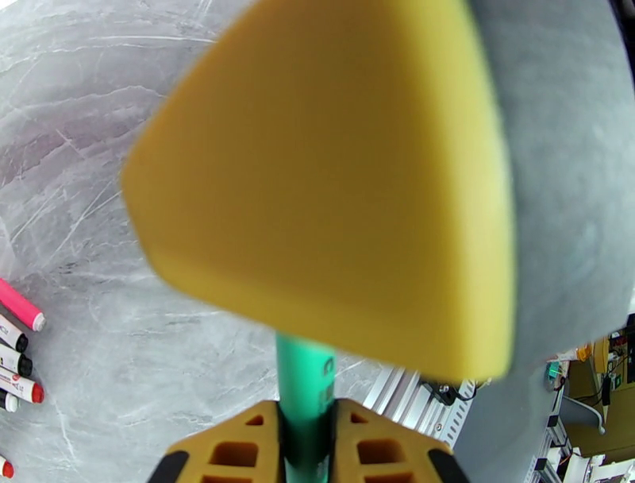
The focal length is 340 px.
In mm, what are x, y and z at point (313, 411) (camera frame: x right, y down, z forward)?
(1, 40, 76)

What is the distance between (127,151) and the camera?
0.250m

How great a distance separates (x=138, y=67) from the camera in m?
0.275

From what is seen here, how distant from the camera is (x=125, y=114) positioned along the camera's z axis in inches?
10.11

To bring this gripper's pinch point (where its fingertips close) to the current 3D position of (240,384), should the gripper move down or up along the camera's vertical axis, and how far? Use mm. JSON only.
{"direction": "down", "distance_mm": 59}

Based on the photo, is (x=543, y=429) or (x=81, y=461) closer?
(x=81, y=461)

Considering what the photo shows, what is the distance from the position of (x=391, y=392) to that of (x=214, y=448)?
0.986ft

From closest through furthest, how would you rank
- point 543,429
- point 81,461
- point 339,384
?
point 81,461 < point 339,384 < point 543,429

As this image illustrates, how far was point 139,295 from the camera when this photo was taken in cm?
22.7

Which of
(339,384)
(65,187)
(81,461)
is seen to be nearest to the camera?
(81,461)

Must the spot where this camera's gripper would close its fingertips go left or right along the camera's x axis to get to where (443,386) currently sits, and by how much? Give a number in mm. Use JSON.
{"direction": "right", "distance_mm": 160}

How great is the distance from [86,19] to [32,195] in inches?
9.83

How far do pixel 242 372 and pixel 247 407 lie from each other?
0.030 meters

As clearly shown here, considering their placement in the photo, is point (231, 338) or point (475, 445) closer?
point (231, 338)

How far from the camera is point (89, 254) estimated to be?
8.37 inches

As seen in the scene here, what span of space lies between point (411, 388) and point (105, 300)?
321 millimetres

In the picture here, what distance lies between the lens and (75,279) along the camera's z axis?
7.93 inches

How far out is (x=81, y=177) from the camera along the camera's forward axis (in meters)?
0.222

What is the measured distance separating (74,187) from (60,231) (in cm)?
3.9

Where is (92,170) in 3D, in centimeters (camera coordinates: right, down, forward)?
(-18.5, -6.8, 22.9)

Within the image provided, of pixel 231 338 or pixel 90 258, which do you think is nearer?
pixel 90 258

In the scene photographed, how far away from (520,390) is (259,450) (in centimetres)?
60.8

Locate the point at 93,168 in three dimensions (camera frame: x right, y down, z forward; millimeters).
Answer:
(-185, -69, 229)

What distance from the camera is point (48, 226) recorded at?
19.7 centimetres

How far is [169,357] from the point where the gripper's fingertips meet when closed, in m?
0.177

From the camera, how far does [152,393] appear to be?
210 millimetres

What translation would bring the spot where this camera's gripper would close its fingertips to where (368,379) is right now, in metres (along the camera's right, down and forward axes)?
(0.056, 0.081, 0.223)
